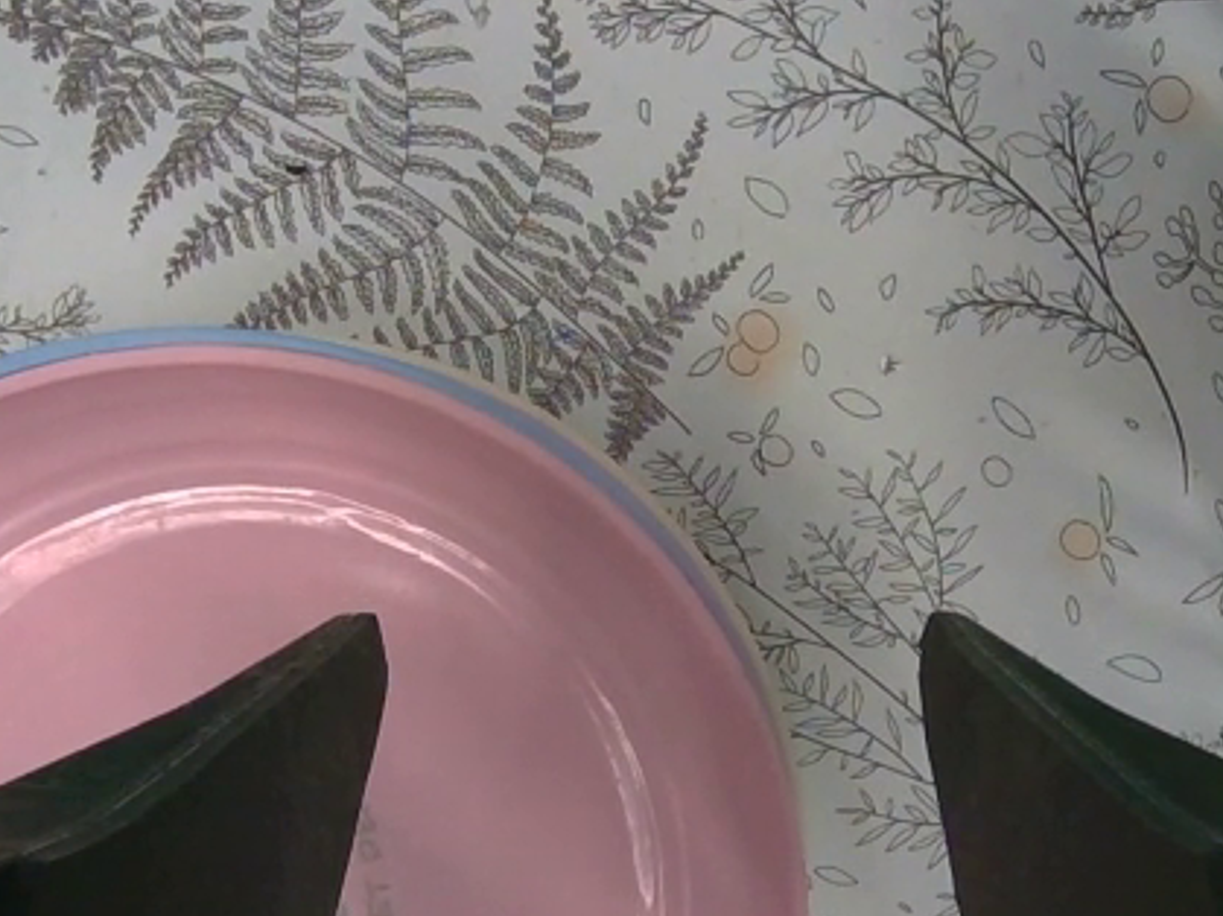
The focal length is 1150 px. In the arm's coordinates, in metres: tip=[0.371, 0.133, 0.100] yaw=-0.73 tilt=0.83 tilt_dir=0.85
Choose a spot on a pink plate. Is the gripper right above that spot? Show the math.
Pink plate: at (68, 541)
Spot straight below the gripper: (652, 595)
Offset right in the image ~ -0.104 m
Offset up in the image ~ 0.009 m
Image right, in the arm's axes = (cos(yaw), sin(yaw)) = (cos(-0.73), sin(-0.73)) = (0.745, -0.667)
Image up, in the arm's axes = (-sin(yaw), cos(yaw)) = (0.667, 0.745)
Move = offset right * image right + offset up * image up = -0.104 * (0.745, -0.667) + 0.009 * (0.667, 0.745) = (-0.071, 0.076) m
Goal = tip + move = (0.371, 0.133) + (-0.071, 0.076) = (0.300, 0.209) m
Distance to move = sqrt((-0.071)**2 + 0.076**2) = 0.104 m
Lined up (within 0.02 m)? 0.104 >= 0.02, so no
